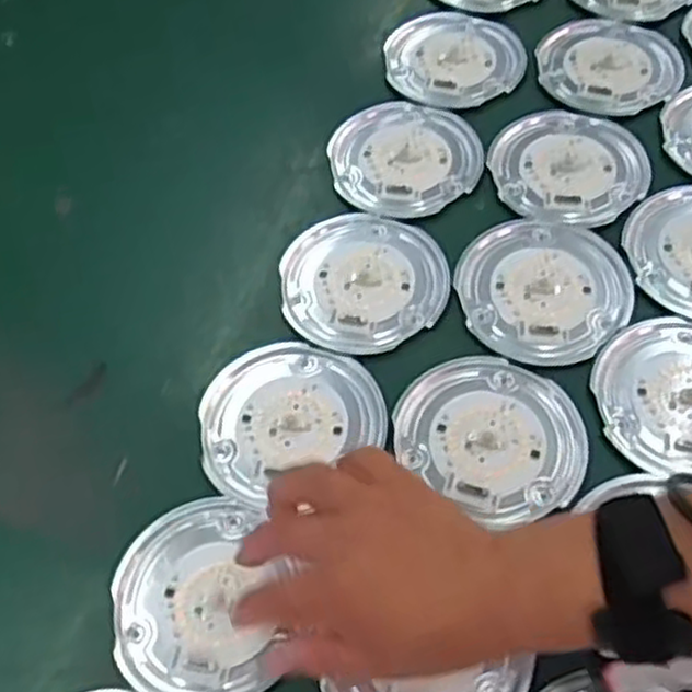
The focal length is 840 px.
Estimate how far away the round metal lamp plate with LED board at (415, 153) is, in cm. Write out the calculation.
Edge pixels: (326, 155), (484, 155)
True size ≈ 10.8 cm
Size in pixels = 484 − 326 = 158 px
Distance from the camera = focal length × true size / size in pixels = 840 × 10.8 / 158 = 57.4 cm
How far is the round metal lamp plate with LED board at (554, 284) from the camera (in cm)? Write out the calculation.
Edge pixels: (455, 290), (635, 291)
True size ≈ 11.2 cm
Size in pixels = √((635 − 455)² + (291 − 290)²) = 180 px
Distance from the camera = focal length × true size / size in pixels = 840 × 11.2 / 180 = 52.3 cm
